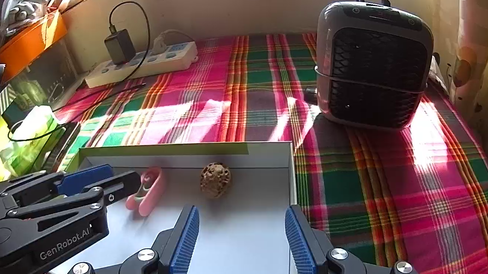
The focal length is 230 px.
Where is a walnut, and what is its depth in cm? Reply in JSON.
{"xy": [216, 181], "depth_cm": 18.1}
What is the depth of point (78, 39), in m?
0.440
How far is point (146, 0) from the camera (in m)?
0.389
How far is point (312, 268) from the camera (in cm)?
7.1
